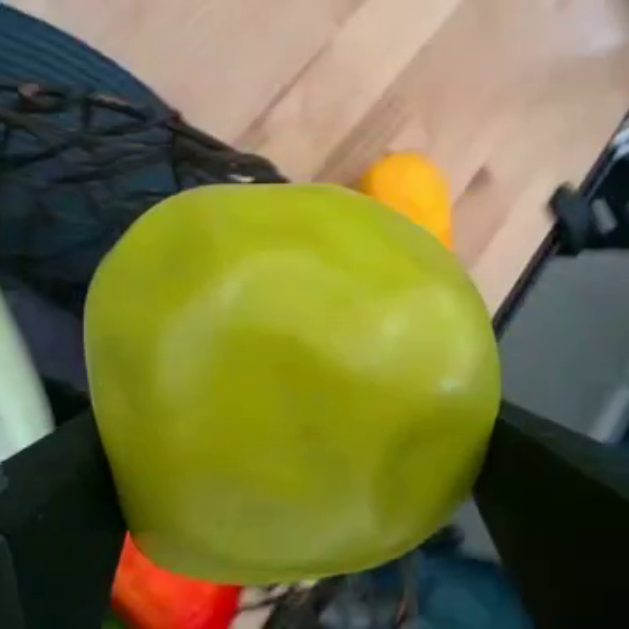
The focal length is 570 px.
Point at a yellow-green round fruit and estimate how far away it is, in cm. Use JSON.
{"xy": [294, 374], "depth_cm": 7.7}
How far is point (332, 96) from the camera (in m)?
0.33
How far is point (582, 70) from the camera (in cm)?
44.9
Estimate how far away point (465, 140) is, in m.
0.39
